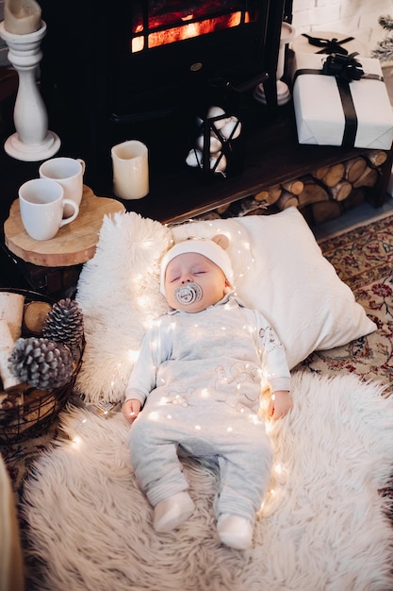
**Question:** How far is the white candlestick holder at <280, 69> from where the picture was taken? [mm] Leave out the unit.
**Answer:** 2514

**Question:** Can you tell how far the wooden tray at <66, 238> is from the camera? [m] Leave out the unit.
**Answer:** 2.072

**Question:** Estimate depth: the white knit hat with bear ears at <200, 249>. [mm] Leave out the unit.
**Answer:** 2027

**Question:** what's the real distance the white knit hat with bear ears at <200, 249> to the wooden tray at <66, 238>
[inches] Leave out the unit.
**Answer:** 11.3

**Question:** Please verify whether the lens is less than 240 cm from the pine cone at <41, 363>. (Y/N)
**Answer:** Y

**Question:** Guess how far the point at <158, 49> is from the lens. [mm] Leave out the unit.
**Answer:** 2145

